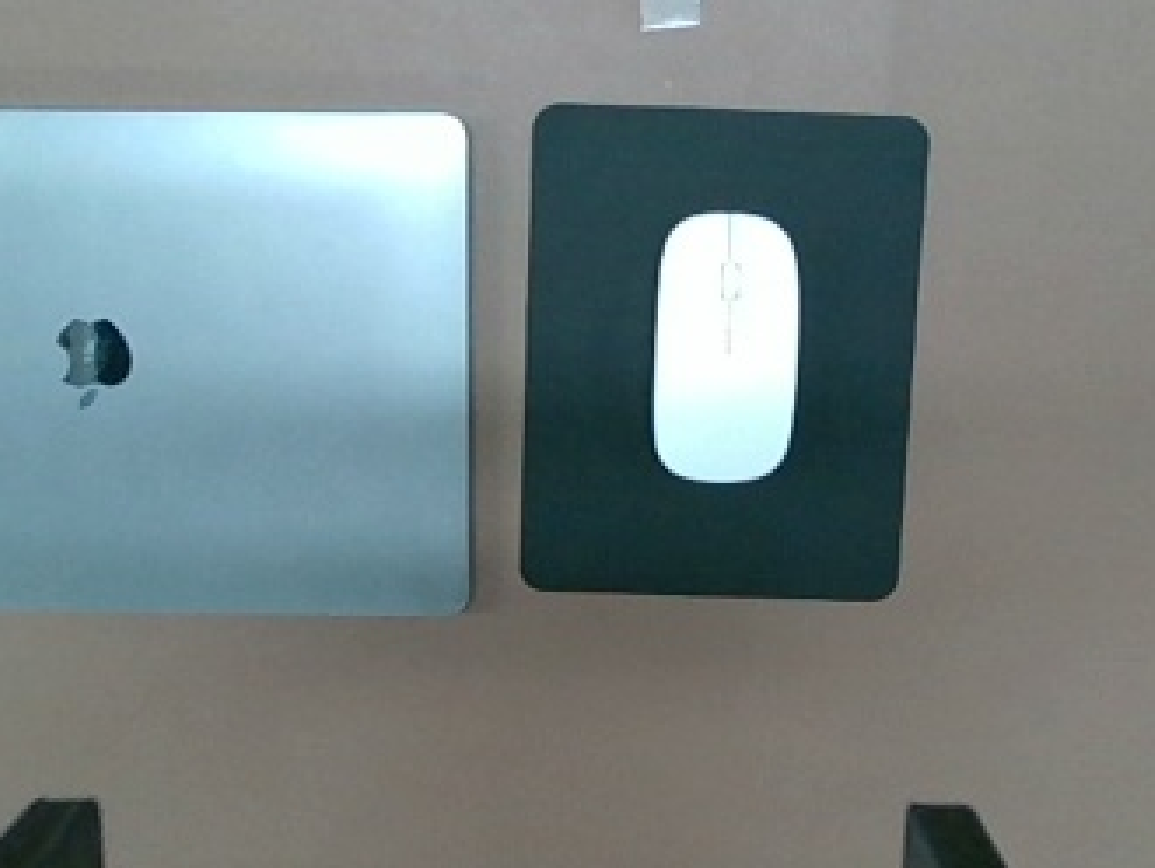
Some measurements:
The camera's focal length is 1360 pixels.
Compute the real length of the mouse. Use mm.
115 mm
Would the mouse go between two walls 37 mm apart? Write 1 for yes and 0 for no.
0
The mouse — depth, in mm?
569 mm
